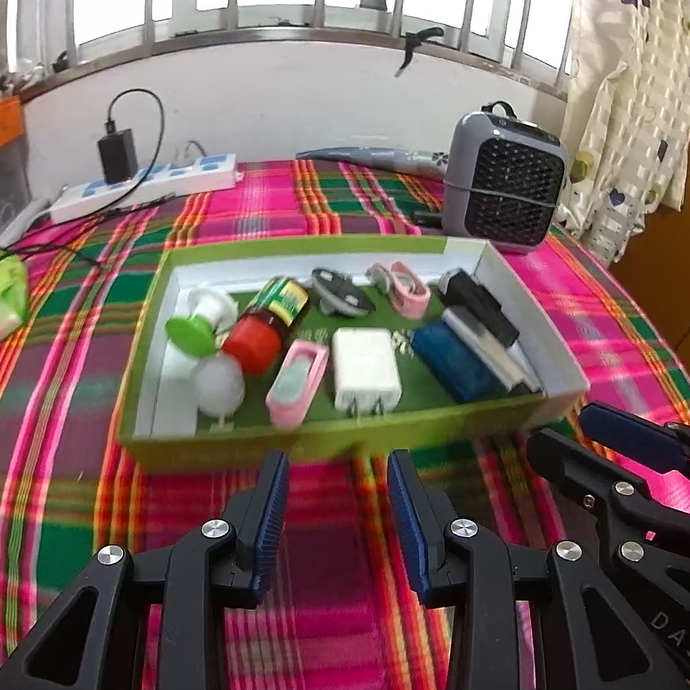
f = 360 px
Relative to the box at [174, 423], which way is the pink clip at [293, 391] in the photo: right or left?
right
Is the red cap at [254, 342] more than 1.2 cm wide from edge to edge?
yes
